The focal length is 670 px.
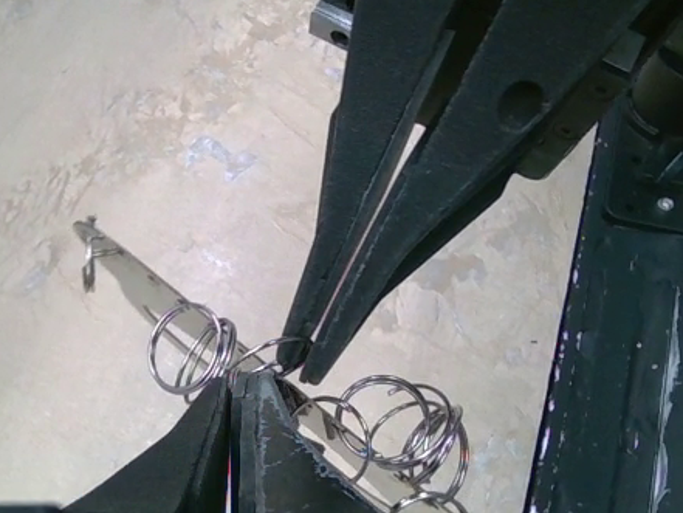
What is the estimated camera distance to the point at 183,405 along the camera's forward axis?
415 millimetres

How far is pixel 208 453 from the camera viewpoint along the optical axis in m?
0.096

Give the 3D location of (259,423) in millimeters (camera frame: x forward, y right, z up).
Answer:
(110, -14, -28)

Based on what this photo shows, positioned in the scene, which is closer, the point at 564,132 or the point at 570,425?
the point at 564,132

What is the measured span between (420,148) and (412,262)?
4.0 centimetres

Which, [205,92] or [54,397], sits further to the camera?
[205,92]

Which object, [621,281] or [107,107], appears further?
[107,107]

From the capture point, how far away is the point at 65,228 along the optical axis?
48.5 cm

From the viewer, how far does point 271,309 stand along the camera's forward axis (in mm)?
446

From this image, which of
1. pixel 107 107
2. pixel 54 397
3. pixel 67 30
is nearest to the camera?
pixel 54 397

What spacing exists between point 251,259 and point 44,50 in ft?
0.987

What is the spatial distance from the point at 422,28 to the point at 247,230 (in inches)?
14.37

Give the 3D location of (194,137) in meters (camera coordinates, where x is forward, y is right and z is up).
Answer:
(0.521, -0.117, 0.094)

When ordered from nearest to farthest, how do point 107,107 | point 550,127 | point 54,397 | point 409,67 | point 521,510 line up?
point 409,67
point 550,127
point 521,510
point 54,397
point 107,107

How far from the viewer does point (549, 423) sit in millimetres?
402

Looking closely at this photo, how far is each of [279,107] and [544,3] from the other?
0.434m

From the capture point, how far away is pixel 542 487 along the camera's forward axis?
0.384 metres

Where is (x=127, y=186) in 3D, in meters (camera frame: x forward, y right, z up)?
(0.501, -0.165, 0.054)

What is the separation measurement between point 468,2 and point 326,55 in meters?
0.452

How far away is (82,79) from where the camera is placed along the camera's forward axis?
1.833 feet

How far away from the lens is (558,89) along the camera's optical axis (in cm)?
12.1

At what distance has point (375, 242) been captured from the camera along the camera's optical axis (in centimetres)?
14.1

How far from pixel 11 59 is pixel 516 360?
49.7cm
